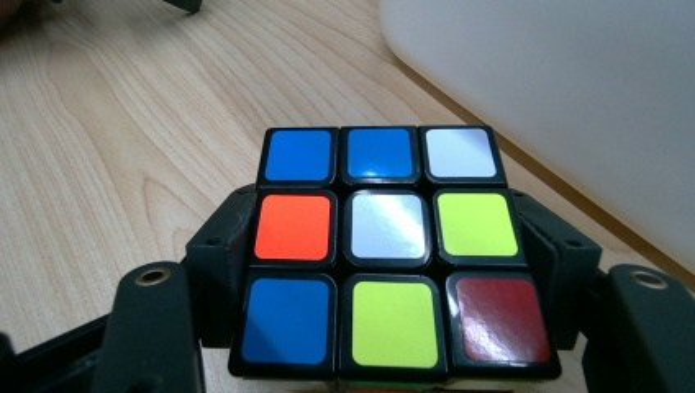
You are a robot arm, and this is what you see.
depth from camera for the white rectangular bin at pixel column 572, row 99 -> About 106 millimetres
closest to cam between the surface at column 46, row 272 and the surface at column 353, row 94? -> The surface at column 46, row 272
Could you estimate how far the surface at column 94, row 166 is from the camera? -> About 155 millimetres
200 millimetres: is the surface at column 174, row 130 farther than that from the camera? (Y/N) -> N
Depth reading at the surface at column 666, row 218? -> About 104 millimetres
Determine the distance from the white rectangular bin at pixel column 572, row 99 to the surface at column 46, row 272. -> About 189 millimetres
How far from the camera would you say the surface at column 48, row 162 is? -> About 157 millimetres
